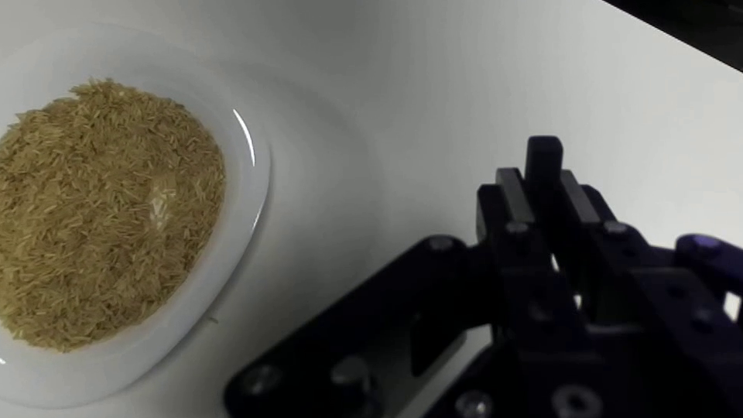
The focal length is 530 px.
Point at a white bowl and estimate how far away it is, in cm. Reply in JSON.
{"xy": [34, 377], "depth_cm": 28.8}
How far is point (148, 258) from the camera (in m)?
0.32
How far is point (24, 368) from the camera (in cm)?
29.0
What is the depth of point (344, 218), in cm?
33.6
